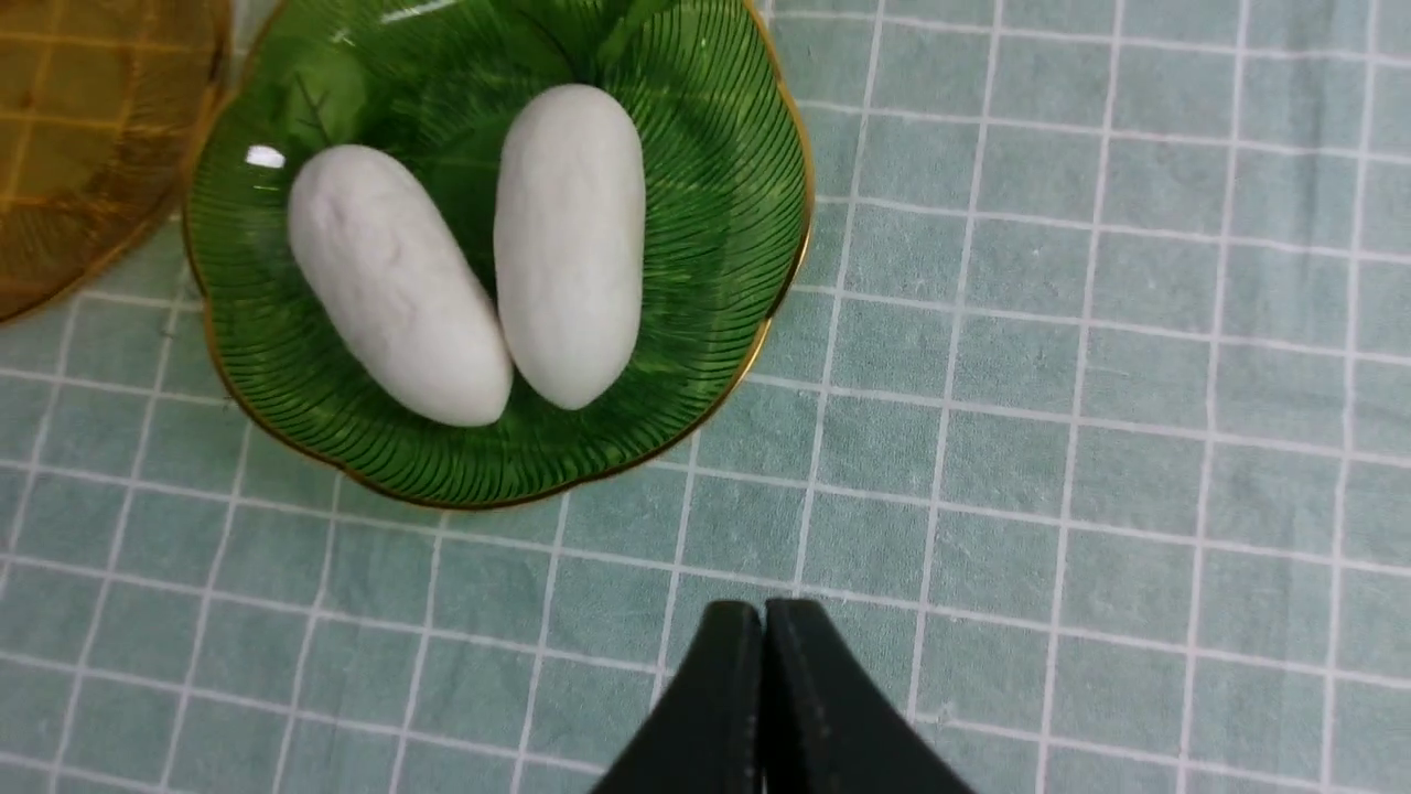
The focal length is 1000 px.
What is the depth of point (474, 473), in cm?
38.5
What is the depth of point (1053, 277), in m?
0.395
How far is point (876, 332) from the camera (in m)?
0.400
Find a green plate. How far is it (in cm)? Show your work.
Location: (399, 75)
Endpoints: (190, 254), (803, 254)
Size in the image = 803 − 190 = 613 px
True size ≈ 24.6 cm
Distance from the camera = focal length × true size / size in the image = 1000 × 24.6 / 613 = 40.1 cm
